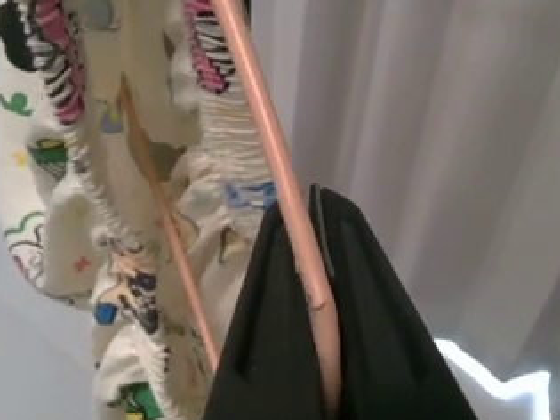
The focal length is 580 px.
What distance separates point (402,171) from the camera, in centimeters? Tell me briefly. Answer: The depth of point (402,171) is 124.6 centimeters.
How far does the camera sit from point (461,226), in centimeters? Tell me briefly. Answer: The camera sees point (461,226) at a depth of 121.4 centimeters.
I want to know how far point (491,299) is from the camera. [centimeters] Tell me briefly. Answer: The z-distance from the camera to point (491,299) is 126.4 centimeters.
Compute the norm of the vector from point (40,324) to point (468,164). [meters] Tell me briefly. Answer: Point (468,164) lies at a distance from point (40,324) of about 1.087 meters.
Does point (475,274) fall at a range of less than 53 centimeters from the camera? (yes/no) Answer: no
